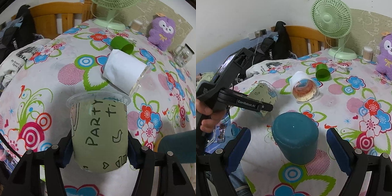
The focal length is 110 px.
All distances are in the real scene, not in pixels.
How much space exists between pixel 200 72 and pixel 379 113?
1.692m

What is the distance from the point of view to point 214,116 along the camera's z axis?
166 mm

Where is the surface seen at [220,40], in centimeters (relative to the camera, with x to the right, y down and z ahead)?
(-91.3, -73.9, 97.8)

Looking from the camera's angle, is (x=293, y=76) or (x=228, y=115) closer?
(x=293, y=76)

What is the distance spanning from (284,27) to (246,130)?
1.137 meters

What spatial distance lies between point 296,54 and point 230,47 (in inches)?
33.59

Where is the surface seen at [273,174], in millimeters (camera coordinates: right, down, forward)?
(-39, 154, 172)

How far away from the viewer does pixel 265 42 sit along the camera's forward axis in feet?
3.329

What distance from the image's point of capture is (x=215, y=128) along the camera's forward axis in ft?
2.151

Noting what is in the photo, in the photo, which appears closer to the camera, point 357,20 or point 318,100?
point 318,100

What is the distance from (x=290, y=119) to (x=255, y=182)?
0.533 feet

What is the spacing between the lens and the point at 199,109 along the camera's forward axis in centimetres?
13.4

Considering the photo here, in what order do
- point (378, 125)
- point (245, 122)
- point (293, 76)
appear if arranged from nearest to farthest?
point (378, 125)
point (245, 122)
point (293, 76)

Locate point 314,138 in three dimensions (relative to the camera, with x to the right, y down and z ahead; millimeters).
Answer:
(25, 48, 120)

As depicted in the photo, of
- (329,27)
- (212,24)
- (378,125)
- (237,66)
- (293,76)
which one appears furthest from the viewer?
(212,24)

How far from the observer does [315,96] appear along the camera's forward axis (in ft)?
1.042

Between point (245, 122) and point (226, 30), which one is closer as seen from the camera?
point (245, 122)

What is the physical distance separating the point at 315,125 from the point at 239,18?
4.963 ft

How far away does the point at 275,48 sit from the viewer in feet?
3.181

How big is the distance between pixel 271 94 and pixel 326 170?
0.703 ft

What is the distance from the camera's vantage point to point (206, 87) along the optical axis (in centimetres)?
13.2

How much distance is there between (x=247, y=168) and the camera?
0.594ft

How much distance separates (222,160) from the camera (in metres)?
0.058
